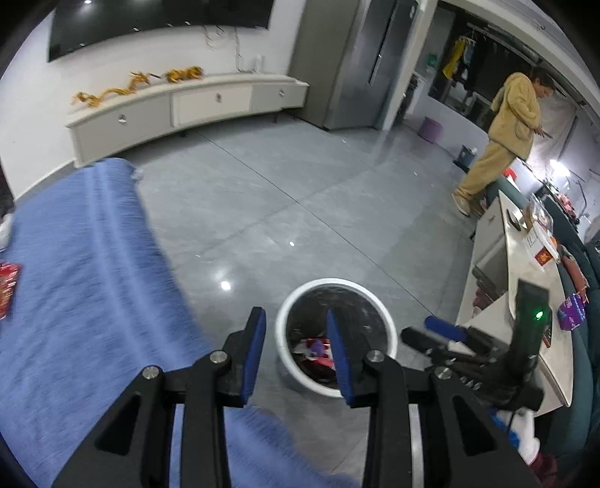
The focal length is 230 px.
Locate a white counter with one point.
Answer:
(525, 270)

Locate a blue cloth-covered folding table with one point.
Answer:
[75,300]

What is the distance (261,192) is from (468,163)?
3.281 meters

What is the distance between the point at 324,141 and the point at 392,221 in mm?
915

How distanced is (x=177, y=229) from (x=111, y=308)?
74.1 centimetres

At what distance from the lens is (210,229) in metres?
0.858

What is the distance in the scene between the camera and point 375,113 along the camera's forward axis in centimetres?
212.9

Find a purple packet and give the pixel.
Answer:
(572,317)

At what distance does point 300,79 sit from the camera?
1.637m

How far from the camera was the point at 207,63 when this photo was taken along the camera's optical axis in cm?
113.0

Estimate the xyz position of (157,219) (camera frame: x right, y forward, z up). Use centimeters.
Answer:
(-57.8, 82.8, 13.7)

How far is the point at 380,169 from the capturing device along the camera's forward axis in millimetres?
1576

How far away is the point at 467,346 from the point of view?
0.662 feet

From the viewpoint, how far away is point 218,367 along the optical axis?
0.069 m

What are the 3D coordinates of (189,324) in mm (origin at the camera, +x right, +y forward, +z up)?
(-93, 181, -63)

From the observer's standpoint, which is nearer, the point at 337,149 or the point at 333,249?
the point at 333,249

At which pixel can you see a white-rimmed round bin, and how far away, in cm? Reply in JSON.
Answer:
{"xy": [288, 366], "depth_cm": 35.5}

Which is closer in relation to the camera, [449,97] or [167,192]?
[167,192]

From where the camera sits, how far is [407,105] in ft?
8.797

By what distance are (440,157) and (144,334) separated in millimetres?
3444

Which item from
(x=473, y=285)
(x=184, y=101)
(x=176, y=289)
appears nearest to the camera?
(x=176, y=289)
